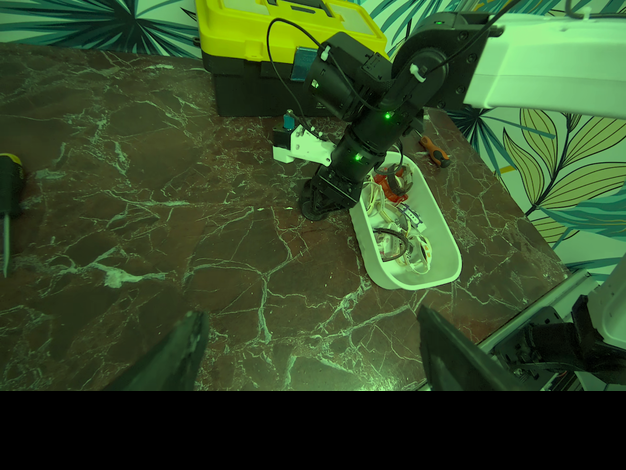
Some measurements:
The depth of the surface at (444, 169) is 23 inches.
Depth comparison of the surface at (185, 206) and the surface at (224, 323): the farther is the surface at (185, 206).
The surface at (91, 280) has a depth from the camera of 11 inches.
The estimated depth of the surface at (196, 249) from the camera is 13 inches.
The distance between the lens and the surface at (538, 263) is 20 inches.
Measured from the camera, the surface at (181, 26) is 19 inches away.
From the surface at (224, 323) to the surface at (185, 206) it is 7 inches.
